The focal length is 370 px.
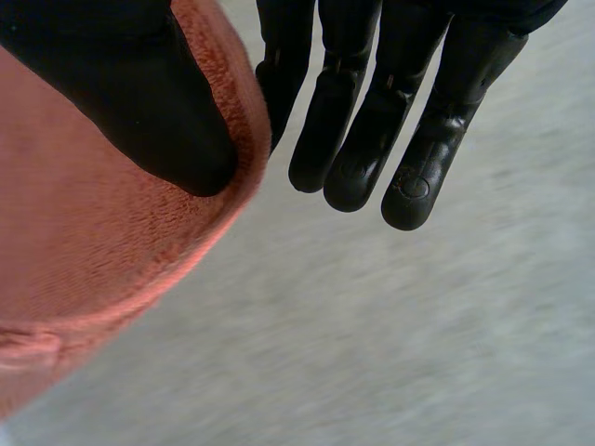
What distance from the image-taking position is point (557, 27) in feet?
2.172

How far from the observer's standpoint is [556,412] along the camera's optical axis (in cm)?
64.7

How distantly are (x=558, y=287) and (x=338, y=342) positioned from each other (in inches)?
16.64

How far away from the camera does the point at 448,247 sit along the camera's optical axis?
610 millimetres

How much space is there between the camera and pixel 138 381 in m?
0.504

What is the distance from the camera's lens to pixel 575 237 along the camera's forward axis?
2.179 feet

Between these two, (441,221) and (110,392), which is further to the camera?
(441,221)

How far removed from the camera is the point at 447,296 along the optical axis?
60.8 centimetres

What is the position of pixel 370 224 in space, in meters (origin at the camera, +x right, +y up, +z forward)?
(0.121, -0.007, 0.581)

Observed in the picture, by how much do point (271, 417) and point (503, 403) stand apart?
1.327 feet

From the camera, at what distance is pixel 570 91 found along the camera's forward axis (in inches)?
26.24

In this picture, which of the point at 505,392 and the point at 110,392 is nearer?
the point at 110,392

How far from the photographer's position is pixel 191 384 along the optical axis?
51.8cm

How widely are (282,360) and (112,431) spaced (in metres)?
0.249

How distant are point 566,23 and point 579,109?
0.518ft

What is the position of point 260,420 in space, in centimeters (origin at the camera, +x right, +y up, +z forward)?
(-4.9, -29.6, 53.7)

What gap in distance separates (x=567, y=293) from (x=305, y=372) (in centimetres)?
50.0

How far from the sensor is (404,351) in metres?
0.589

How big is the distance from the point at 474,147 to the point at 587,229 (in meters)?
0.276

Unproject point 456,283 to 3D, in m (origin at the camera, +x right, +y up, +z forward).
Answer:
(0.271, -0.107, 0.612)

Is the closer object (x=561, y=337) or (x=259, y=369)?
(x=259, y=369)
